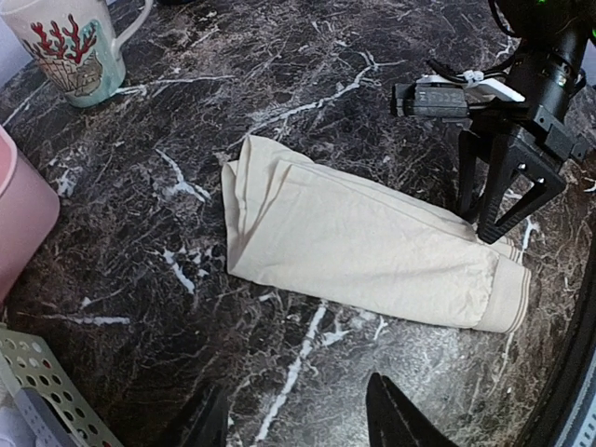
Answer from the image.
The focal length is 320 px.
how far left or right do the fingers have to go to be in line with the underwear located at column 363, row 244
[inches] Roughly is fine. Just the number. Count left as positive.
-2
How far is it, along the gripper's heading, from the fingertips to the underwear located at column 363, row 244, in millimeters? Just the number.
139
